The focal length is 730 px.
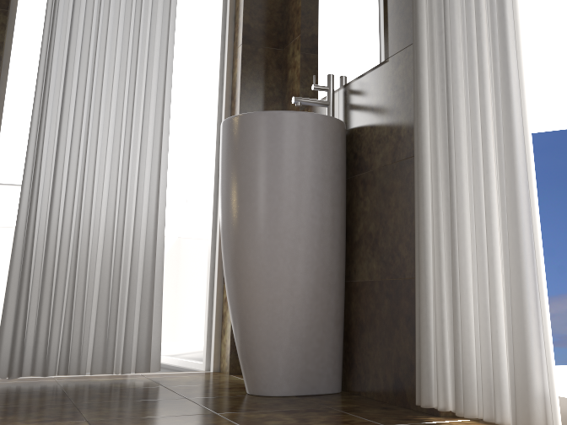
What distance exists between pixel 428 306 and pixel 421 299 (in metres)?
0.03

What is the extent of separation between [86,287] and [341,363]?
106cm

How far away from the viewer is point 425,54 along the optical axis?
210cm

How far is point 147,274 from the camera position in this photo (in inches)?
118

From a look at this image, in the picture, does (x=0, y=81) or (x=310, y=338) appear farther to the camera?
(x=0, y=81)

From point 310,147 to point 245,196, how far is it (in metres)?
0.27

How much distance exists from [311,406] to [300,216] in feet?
1.85

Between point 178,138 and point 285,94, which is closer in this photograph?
point 285,94

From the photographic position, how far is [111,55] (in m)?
3.05

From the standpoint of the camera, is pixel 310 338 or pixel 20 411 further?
pixel 310 338

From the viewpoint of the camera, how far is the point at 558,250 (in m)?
15.7

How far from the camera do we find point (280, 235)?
239 centimetres

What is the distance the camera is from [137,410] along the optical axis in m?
2.16

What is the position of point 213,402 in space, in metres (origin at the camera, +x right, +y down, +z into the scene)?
(-0.21, 0.55, 2.31)

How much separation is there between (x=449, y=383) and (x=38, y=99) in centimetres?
192

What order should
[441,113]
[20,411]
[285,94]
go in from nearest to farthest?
[441,113] → [20,411] → [285,94]

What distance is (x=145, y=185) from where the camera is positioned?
307 centimetres

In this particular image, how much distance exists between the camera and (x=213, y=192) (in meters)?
3.39

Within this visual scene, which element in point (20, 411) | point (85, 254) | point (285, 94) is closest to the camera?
point (20, 411)

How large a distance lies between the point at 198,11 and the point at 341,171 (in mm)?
1714

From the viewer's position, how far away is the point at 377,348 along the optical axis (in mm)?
2374

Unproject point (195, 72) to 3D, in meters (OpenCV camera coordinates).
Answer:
(-0.46, -0.72, 3.76)

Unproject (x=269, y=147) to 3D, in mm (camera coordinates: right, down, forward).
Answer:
(-46, -216, 2412)
